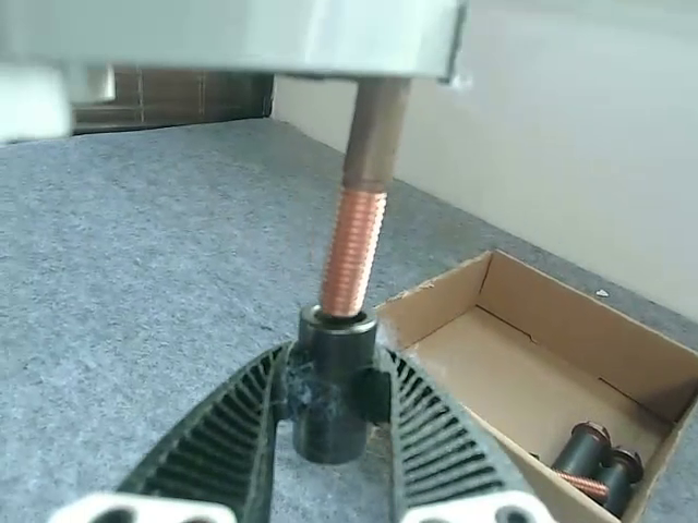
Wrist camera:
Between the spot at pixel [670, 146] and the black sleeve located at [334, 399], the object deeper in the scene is the spot at pixel [670, 146].
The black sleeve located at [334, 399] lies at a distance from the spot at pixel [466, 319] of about 11 inches.
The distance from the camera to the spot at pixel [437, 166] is 22 inches.
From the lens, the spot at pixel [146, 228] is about 17 inches away.
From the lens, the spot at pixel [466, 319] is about 15 inches away.
